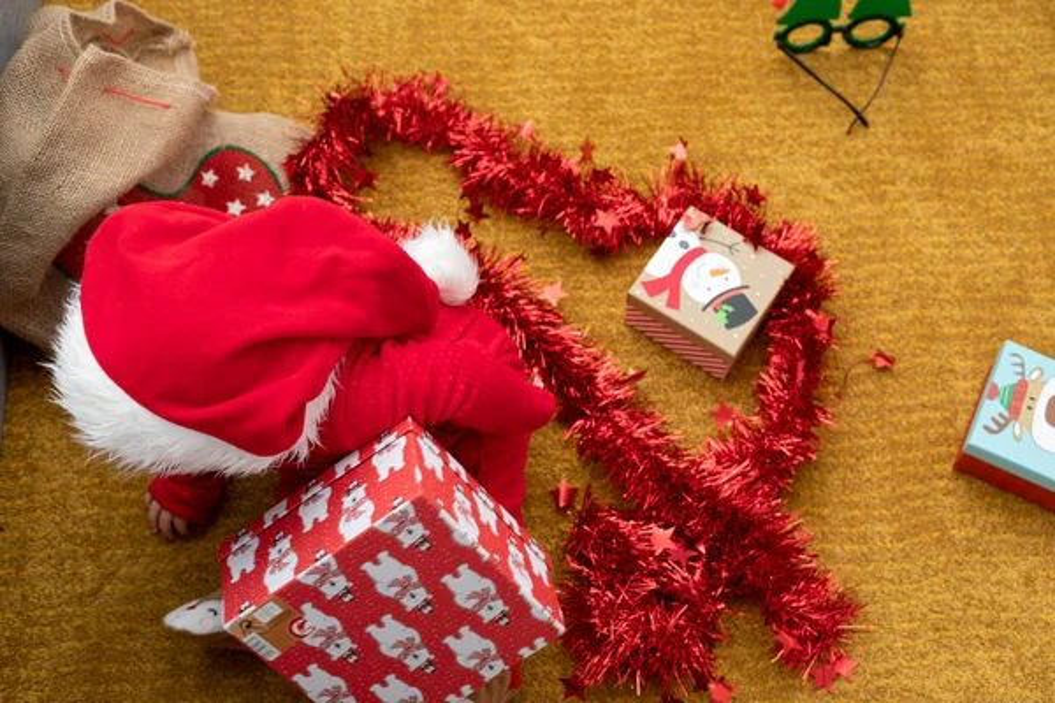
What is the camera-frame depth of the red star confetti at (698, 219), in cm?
129.2
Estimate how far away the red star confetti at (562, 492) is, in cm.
122.8
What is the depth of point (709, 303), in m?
1.256
